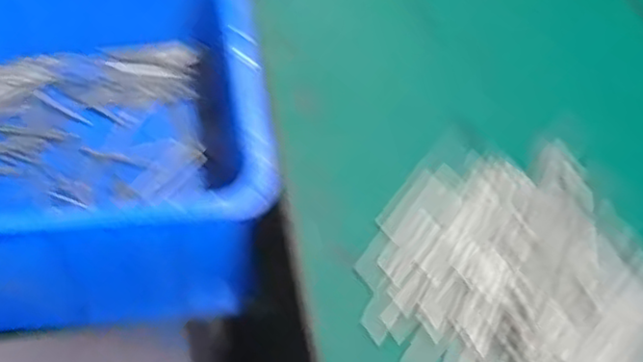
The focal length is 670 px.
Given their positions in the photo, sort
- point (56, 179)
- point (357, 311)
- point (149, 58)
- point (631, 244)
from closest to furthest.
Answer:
point (357, 311)
point (631, 244)
point (56, 179)
point (149, 58)

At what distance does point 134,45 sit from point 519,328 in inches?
24.45

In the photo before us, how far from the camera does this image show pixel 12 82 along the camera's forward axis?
86.3cm

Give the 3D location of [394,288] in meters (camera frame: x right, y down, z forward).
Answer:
(0.047, 0.075, 0.509)

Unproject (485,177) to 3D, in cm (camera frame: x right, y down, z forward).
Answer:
(12.1, -0.5, 56.3)

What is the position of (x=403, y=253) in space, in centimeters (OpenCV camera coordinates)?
(5.5, 5.2, 52.2)

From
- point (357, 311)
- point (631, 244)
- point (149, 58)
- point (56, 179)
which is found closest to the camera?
point (357, 311)

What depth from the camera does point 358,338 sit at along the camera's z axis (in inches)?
19.31

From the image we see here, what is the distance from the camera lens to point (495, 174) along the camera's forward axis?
1.849 ft

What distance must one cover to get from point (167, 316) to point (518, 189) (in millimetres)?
402

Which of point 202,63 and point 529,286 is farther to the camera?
point 202,63

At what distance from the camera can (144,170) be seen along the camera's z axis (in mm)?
826

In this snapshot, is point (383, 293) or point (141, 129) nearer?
point (383, 293)

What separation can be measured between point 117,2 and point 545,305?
0.631m

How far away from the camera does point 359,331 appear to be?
0.493 metres

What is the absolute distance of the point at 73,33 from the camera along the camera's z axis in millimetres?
884

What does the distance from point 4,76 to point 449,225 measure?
0.650 metres

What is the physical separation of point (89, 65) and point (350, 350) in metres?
0.595

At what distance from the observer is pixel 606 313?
1.680 feet

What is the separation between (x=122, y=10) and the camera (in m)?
0.861

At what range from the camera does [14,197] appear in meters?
0.780

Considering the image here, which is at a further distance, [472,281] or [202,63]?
[202,63]

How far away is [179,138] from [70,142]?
14.5 centimetres
